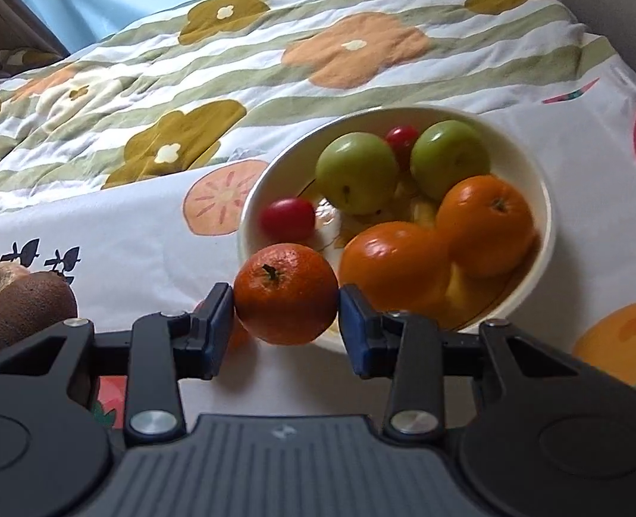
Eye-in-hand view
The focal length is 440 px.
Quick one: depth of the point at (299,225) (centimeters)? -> 29.4 centimeters
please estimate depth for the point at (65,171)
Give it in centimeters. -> 82.4 centimeters
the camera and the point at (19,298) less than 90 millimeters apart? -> nope
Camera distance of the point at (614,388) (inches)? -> 2.5 inches
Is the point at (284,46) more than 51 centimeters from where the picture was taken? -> yep
